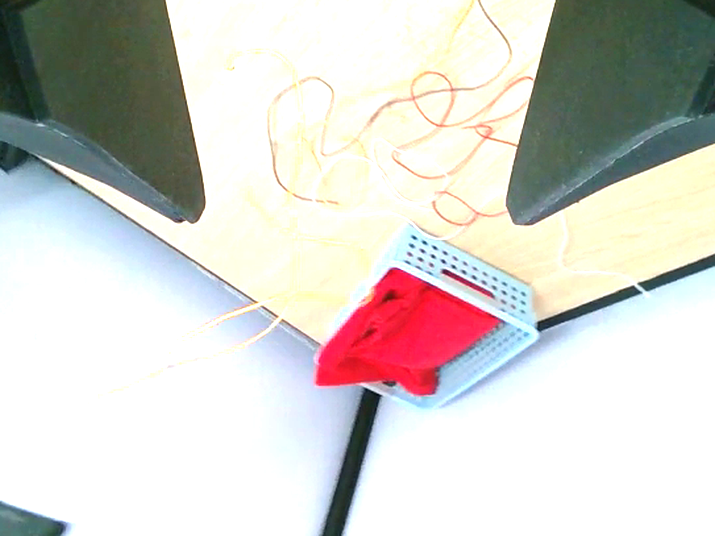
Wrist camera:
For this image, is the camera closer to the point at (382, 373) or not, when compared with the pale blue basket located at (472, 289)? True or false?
false
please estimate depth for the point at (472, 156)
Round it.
0.56 meters
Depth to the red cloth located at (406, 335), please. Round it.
0.74 meters
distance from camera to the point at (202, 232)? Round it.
0.78 meters
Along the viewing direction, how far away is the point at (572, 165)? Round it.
0.11 meters
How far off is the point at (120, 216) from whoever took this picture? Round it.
0.87 meters
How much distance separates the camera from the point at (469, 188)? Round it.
0.59 meters
